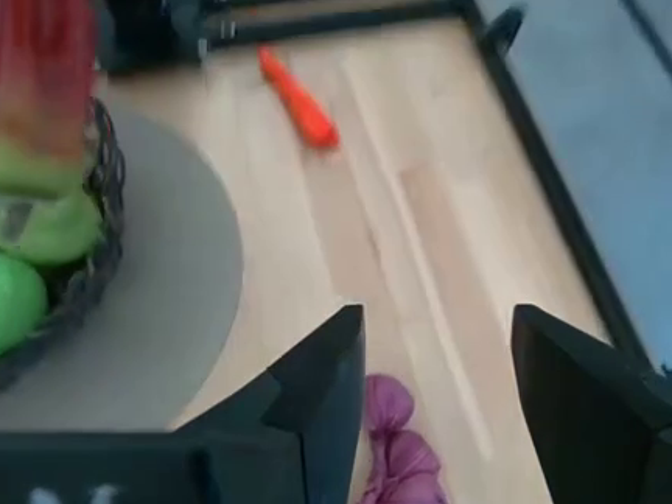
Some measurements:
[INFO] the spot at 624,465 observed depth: 0.060 m
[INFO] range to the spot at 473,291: 0.472 m
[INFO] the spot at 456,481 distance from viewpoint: 0.408 m
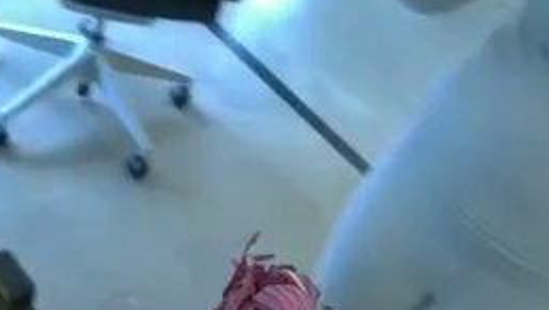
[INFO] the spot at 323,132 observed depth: 2.626 m
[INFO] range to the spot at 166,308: 1.690 m
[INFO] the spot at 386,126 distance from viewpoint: 2.822 m
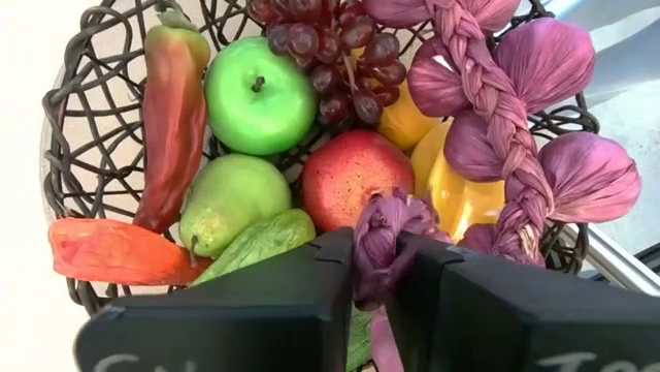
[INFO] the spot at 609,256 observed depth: 0.259 m
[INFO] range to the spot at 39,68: 0.257 m
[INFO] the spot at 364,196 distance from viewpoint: 0.202 m
